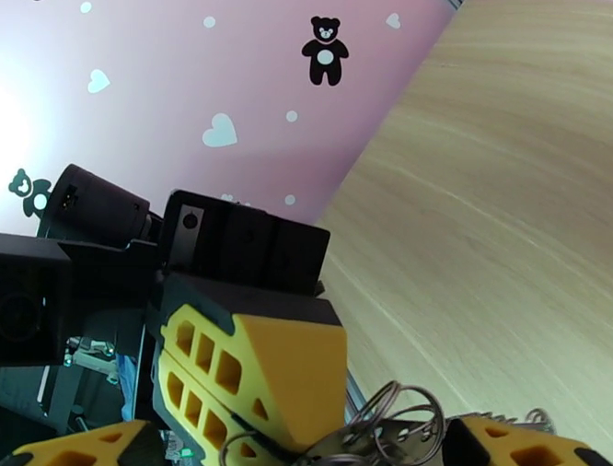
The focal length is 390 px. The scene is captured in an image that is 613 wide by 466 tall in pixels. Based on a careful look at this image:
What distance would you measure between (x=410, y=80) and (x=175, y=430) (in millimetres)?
823

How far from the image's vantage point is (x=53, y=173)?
2.175 feet

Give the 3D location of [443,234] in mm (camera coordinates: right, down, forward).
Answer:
(177, 0, 482)

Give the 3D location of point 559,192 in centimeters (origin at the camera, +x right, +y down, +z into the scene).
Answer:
(27.9, -4.9, 35.5)

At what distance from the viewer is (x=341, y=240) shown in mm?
666

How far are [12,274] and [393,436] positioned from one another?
125 mm

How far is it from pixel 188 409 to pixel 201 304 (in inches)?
1.36

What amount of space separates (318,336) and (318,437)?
0.093 ft

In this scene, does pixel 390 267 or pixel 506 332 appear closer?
pixel 506 332

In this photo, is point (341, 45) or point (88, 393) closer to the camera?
point (341, 45)

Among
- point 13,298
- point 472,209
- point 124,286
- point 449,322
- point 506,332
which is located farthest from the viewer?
point 472,209

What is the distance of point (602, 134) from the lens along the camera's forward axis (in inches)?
12.72

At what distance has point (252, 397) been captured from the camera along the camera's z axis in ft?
0.29

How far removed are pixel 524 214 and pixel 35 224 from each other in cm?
89.1

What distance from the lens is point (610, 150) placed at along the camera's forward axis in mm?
309

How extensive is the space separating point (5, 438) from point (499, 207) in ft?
12.41

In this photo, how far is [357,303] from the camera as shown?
56.0cm

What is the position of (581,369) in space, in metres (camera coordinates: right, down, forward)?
(0.247, 0.117, 0.259)

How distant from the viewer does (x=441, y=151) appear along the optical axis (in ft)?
1.81

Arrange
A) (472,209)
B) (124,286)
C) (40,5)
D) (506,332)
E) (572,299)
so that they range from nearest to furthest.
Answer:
1. (124,286)
2. (572,299)
3. (506,332)
4. (472,209)
5. (40,5)

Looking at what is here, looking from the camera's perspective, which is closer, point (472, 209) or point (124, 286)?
point (124, 286)

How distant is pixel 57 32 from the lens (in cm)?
55.1

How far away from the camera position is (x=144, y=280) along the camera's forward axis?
0.15 metres
